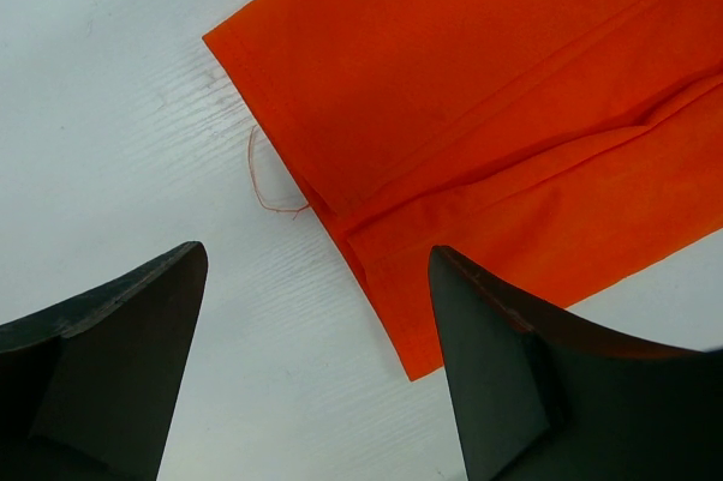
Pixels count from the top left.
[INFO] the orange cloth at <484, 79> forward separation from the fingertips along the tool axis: 13 cm
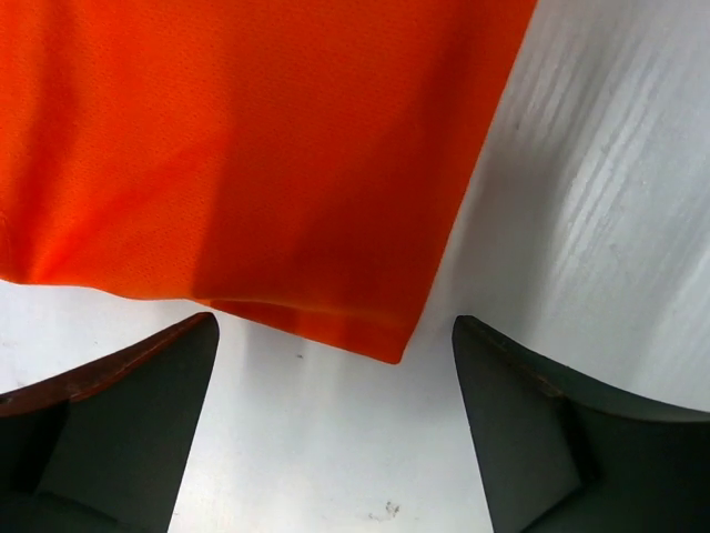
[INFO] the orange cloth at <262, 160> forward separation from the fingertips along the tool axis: 3 cm
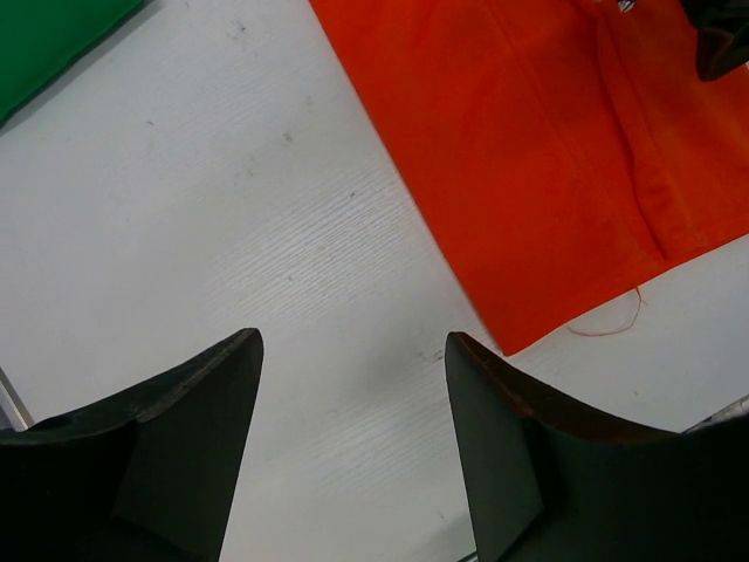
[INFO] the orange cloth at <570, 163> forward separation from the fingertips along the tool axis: 19 cm
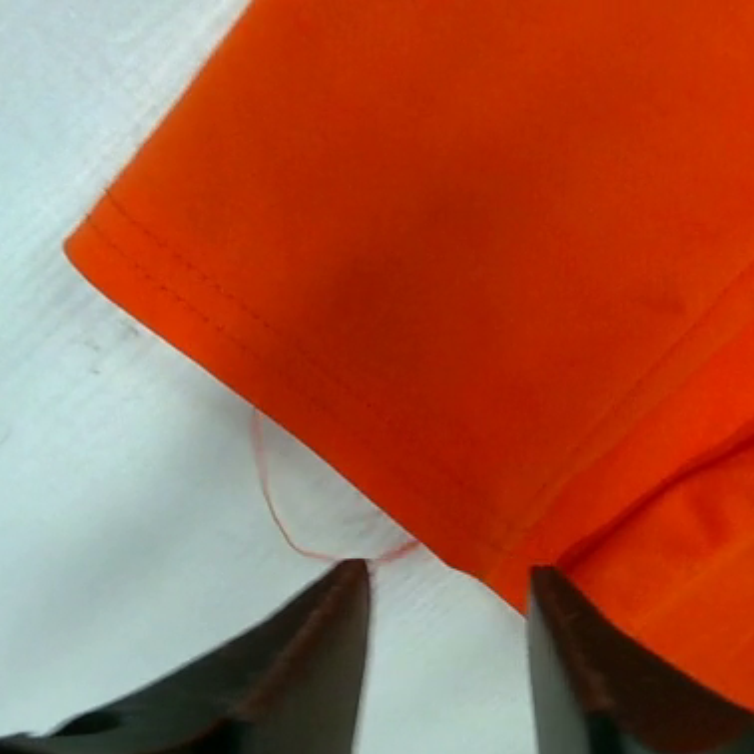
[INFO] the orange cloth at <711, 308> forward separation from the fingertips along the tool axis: 6 cm
